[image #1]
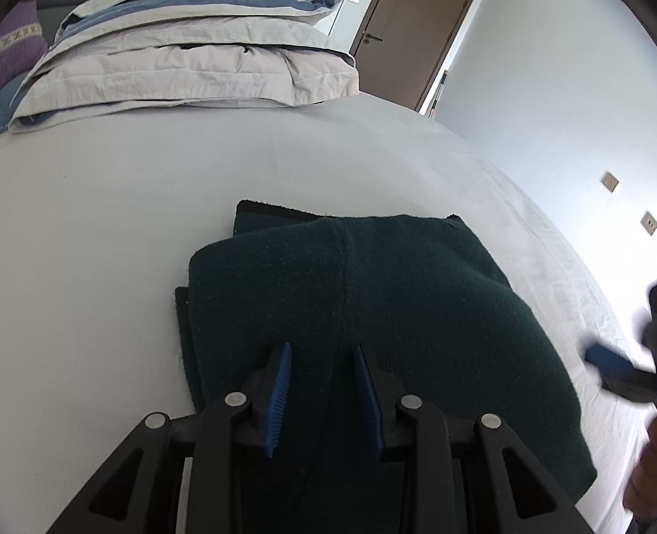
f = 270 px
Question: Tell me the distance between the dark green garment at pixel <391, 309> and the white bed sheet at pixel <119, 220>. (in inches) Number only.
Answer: 7.4

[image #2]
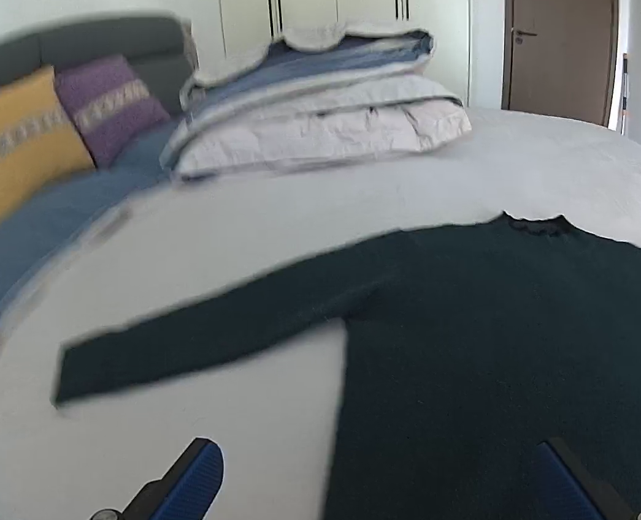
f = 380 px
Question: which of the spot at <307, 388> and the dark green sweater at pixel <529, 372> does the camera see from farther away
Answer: spot at <307, 388>

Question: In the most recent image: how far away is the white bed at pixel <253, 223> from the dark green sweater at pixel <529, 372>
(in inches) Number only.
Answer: 17.0

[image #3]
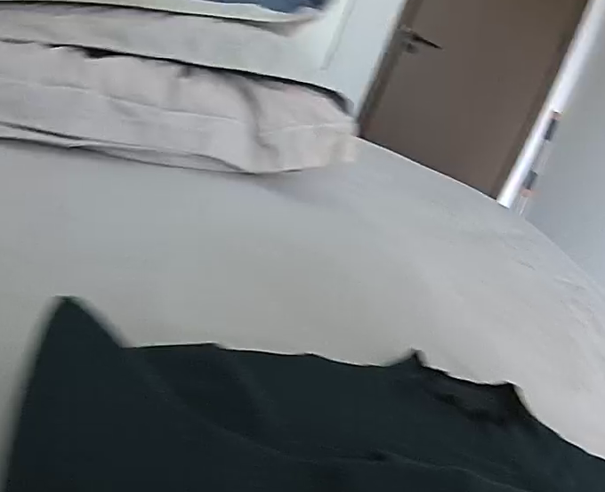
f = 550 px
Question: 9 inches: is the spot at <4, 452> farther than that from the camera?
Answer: No

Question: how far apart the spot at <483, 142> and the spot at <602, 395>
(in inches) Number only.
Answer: 92.8

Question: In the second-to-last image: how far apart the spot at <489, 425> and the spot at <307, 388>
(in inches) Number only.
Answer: 5.5

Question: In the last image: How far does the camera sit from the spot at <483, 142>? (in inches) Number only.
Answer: 106.1

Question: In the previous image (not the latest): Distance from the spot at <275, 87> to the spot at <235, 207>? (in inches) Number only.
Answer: 12.7

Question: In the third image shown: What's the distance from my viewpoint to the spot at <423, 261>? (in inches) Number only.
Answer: 24.5

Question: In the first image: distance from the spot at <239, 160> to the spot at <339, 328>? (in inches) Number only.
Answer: 8.2

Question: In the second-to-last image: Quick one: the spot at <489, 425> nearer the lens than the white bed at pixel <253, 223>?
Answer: Yes

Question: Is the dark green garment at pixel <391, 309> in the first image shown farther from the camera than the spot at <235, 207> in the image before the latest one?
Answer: No

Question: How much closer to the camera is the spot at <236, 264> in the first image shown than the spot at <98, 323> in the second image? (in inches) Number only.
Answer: 10.9

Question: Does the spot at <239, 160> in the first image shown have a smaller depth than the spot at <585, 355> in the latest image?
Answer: Yes

